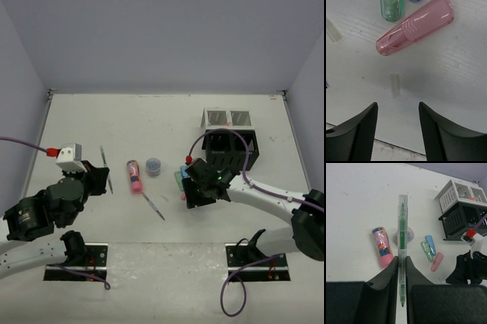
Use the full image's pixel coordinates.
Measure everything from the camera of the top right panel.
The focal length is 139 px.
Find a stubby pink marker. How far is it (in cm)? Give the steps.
Pixel: (416, 27)
Edge pixels: (376, 46), (452, 5)
Apparent size = √((452 - 376)² + (46 - 5)²) = 86 px
Physical size ≈ 8.4 cm
Depth = focal length × physical size / apparent size = 139 × 8.4 / 86 = 13.6 cm
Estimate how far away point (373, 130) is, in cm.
12.2
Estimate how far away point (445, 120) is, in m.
0.094
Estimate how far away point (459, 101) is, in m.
0.182
